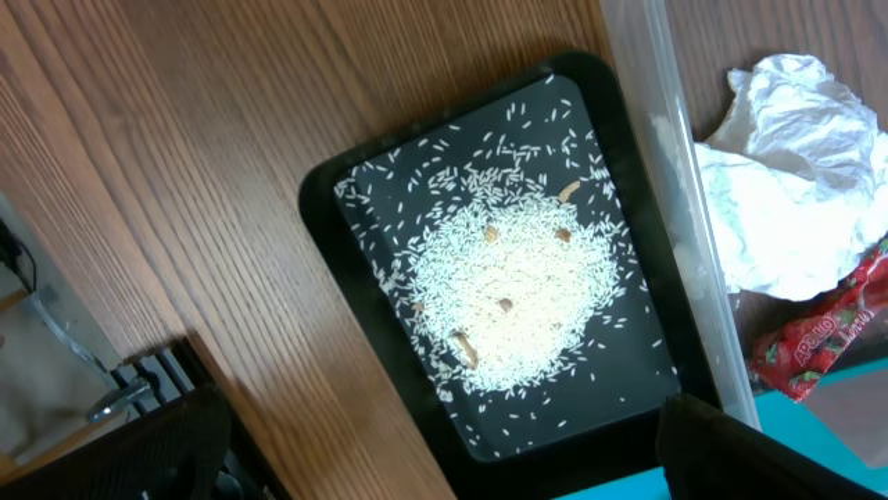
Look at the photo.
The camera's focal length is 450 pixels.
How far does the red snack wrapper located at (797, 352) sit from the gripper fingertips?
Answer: That's about 27.8 cm.
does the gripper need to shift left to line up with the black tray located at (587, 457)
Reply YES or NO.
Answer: NO
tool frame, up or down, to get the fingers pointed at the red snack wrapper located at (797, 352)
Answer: Move the gripper down.
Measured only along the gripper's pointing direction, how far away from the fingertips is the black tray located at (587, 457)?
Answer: I'd say 16.0 cm.
